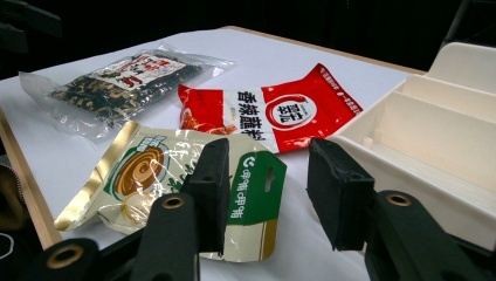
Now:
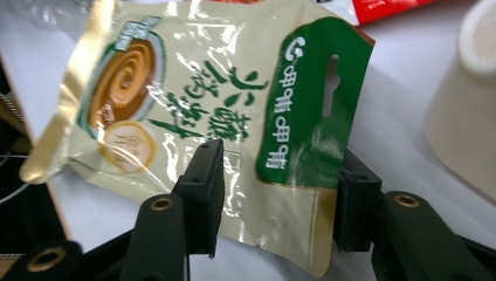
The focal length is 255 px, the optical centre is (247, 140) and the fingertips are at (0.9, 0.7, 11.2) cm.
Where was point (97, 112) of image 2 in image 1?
[122, 185]
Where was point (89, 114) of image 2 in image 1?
[115, 185]
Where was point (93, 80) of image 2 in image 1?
[118, 166]
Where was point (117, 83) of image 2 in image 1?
[137, 169]
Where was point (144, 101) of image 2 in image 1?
[154, 181]
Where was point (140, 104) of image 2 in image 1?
[152, 182]
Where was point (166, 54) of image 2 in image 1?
[170, 156]
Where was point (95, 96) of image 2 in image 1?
[120, 175]
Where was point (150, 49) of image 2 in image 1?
[160, 152]
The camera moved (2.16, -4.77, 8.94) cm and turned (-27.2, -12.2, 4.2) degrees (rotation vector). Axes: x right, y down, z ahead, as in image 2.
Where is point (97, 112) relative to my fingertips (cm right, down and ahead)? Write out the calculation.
Same point in image 1: (122, 185)
Lens distortion: small
Corrected for the turn = (122, 185) rotated by (27.2, 12.2, -4.2) degrees = (182, 69)
Shift in x = 182 − 97 = 85 px
Pixels from centre = 182 − 247 = -65 px
Depth = (focal length × move right − pixels from centre × move ahead) / shift = (255 × 2.16 − (-65) × 8.94) / 85 = (550.8 − (-581.1)) / 85 = 1131.9 / 85 = 13.3 cm
Right of the camera = (x − centre x) × depth / focal length = (97 − 247) × 13.3 / 255 = -7.8 cm
Down from the camera = (y − centre y) × depth / focal length = (112 − 140) × 13.3 / 255 = -1.5 cm
Offset = (right, down, depth) − fingertips = (-7.8, -1.5, 13.3) − (0.9, 0.7, 11.2) = (-8.7, -2.2, 2.1) cm
Would closing now pinch that exact spot? no
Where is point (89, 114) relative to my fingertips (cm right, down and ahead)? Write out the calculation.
Same point in image 1: (115, 185)
Lens distortion: small
Corrected for the turn = (115, 185) rotated by (27.2, 12.2, -4.2) degrees = (175, 69)
Shift in x = 175 − 89 = 86 px
Pixels from centre = 175 − 247 = -72 px
Depth = (focal length × move right − pixels from centre × move ahead) / shift = (255 × 2.16 − (-72) × 8.94) / 86 = (550.8 − (-643.68)) / 86 = 1194.48 / 86 = 13.9 cm
Right of the camera = (x − centre x) × depth / focal length = (89 − 247) × 13.9 / 255 = -8.6 cm
Down from the camera = (y − centre y) × depth / focal length = (114 − 140) × 13.9 / 255 = -1.4 cm
Offset = (right, down, depth) − fingertips = (-8.6, -1.4, 13.9) − (0.9, 0.7, 11.2) = (-9.5, -2.1, 2.7) cm
Would closing now pinch that exact spot? no
